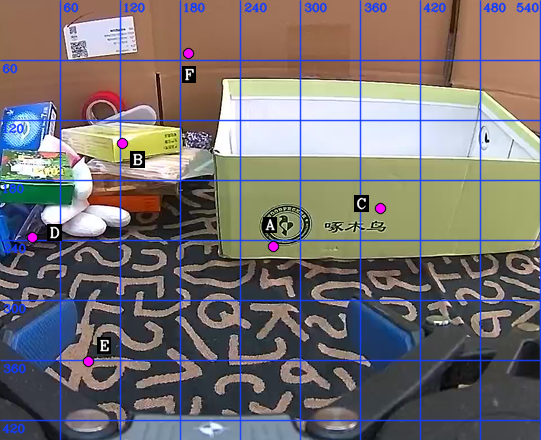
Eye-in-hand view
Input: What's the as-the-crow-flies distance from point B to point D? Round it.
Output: Approximately 4 in.
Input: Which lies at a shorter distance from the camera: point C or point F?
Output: It looks like point C is nearer.
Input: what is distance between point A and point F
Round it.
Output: Roughly 9 in in a straight line.
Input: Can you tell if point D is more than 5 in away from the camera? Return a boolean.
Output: true
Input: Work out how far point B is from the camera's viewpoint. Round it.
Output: I'd estimate 12 in.
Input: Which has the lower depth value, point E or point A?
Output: The closer one is point E.
